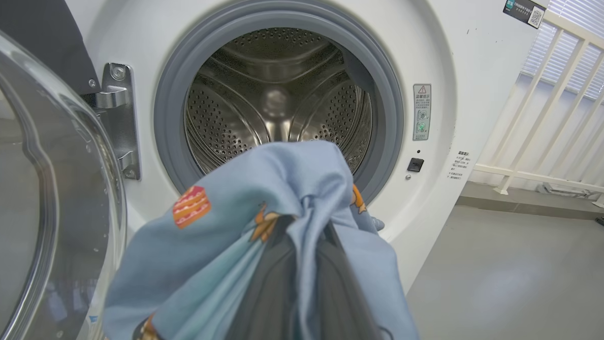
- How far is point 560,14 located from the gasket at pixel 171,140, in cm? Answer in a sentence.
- Point 560,14 and the gasket at pixel 171,140 sit about 143.3cm from each other.
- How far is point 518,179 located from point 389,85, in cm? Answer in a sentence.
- Point 518,179 and point 389,85 sit about 149.3cm from each other.
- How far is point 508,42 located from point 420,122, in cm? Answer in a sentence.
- Point 508,42 and point 420,122 sit about 13.9cm from each other.
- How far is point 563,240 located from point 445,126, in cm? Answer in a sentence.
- Point 563,240 and point 445,126 sit about 135.2cm from each other.
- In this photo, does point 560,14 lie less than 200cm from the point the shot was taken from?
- Yes.
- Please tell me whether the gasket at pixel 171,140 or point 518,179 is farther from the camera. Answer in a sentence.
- Of the gasket at pixel 171,140 and point 518,179, the camera is farther from point 518,179.
